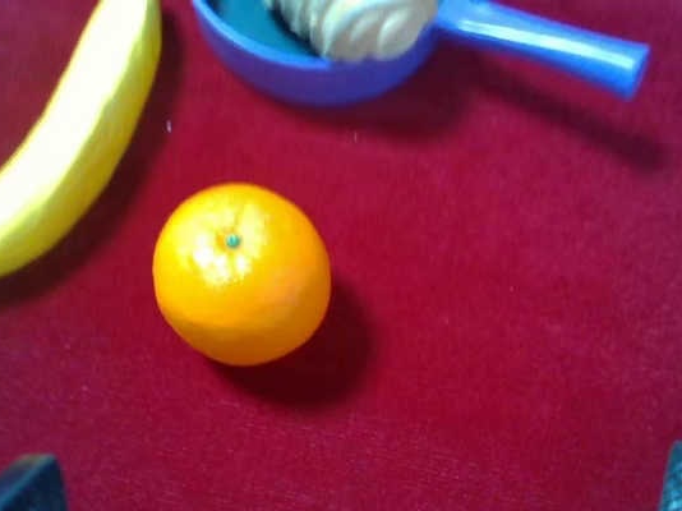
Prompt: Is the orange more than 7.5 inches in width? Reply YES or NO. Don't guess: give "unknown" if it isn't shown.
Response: NO

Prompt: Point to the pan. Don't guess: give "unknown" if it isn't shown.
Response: (296,70)

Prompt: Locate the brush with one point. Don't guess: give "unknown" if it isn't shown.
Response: unknown

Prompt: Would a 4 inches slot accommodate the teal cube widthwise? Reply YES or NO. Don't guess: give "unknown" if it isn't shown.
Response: unknown

